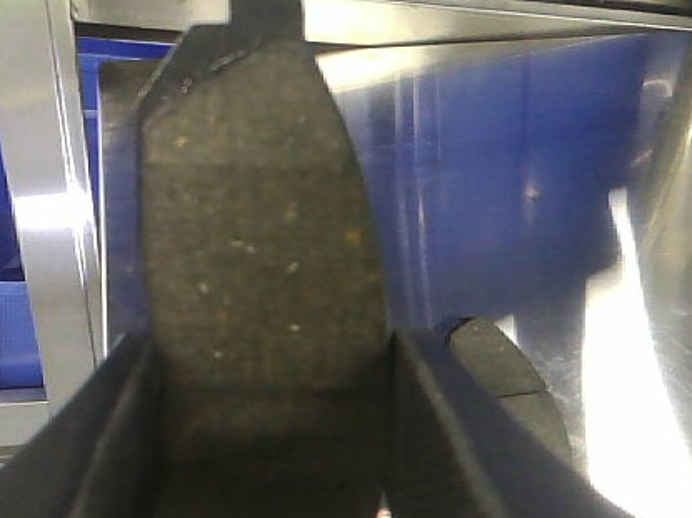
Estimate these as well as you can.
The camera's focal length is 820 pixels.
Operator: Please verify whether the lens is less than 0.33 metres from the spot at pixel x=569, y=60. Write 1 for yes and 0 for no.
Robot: 0
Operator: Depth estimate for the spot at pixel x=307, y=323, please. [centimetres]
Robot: 11.2 centimetres.
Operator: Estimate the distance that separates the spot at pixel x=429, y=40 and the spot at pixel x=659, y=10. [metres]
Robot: 0.241 metres.
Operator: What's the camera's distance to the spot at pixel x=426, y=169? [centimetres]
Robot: 52.7 centimetres.
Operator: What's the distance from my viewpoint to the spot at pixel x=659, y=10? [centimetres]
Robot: 75.9 centimetres.
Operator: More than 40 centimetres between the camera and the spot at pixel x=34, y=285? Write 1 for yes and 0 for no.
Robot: 1
